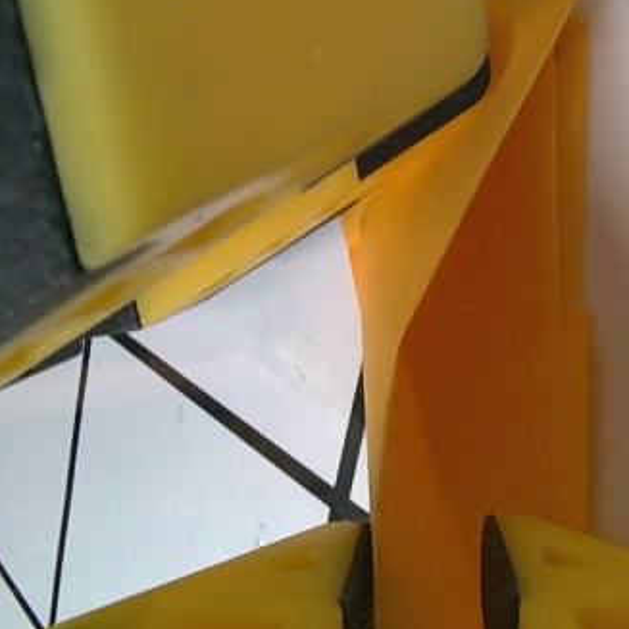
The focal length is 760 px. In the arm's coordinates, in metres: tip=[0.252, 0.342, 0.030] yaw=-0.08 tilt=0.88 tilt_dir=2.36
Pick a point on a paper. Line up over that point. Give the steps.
Paper: at (491, 385)
Going straight down, the gripper lands at: (453, 549)
Gap right in the image ≈ 0.002 m
Gap up in the image ≈ 0.020 m
Image right, in the arm's axes = (cos(yaw), sin(yaw)) = (cos(-0.08), sin(-0.08)) = (0.997, -0.080)
Image up, in the arm's axes = (-sin(yaw), cos(yaw)) = (0.080, 0.997)
Move = gap right × image right + gap up × image up = 0.002 × (0.997, -0.080) + 0.020 × (0.080, 0.997) = (0.004, 0.020) m
Target = tip + move = (0.252, 0.342) + (0.004, 0.020) = (0.256, 0.362) m
Distance to move = √(0.004² + 0.020²) = 0.02040 m
Lined up already (within 0.02 m)? 0.02040 ≥ 0.02, so no
